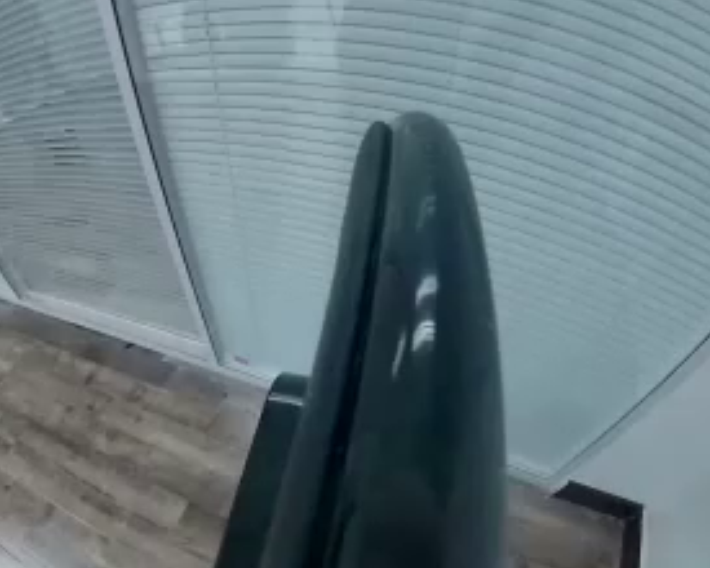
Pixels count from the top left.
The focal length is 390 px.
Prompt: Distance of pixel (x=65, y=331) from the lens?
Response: 55.1 in.

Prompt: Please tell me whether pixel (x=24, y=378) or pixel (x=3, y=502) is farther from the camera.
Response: Pixel (x=24, y=378).

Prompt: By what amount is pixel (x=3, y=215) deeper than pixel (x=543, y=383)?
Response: 11.4 in, approximately.

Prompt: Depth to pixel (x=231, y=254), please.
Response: Roughly 36.9 in from the viewpoint.

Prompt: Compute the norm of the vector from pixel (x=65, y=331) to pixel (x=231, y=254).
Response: That's roughly 40.8 in.

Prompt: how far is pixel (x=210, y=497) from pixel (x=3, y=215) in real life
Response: ~48.5 in

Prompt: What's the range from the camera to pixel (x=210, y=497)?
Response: Approximately 36.3 in.

